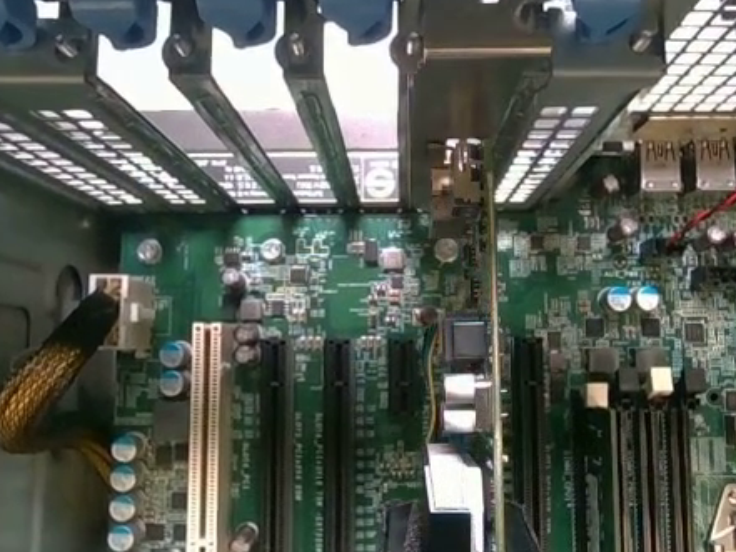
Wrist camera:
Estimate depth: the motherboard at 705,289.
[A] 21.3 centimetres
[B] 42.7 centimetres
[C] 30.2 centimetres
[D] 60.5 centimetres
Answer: A
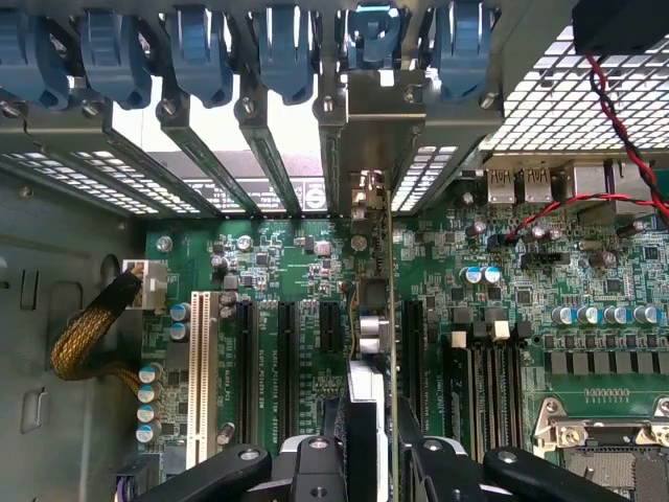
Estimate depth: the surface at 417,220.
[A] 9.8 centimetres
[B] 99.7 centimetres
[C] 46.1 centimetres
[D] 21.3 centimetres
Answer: D
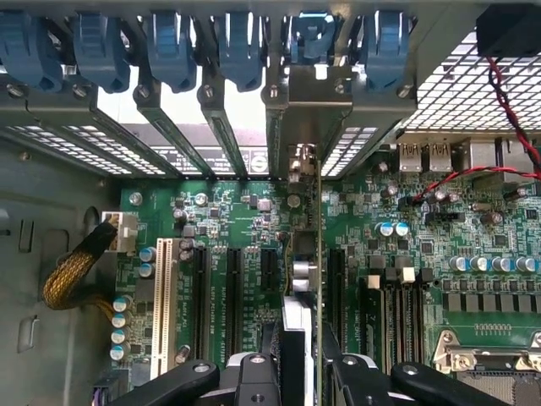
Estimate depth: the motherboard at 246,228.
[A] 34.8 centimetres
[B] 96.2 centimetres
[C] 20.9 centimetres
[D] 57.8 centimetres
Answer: C
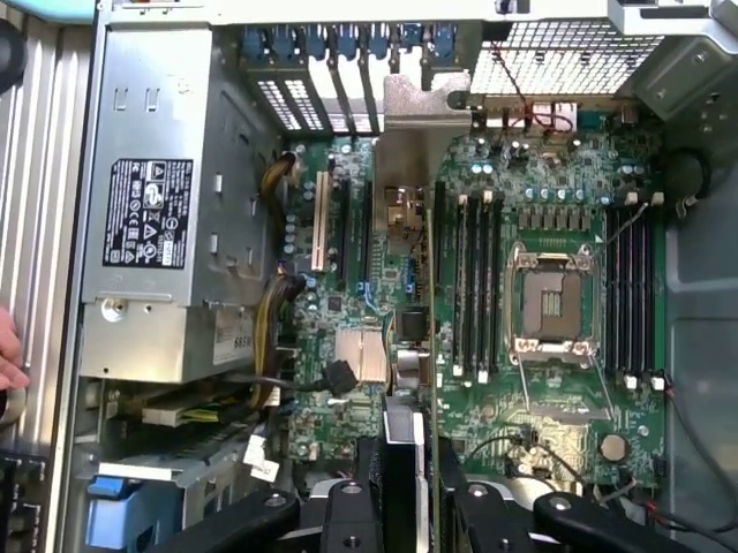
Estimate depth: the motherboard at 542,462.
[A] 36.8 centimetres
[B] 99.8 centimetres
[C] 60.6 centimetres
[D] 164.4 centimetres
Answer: A
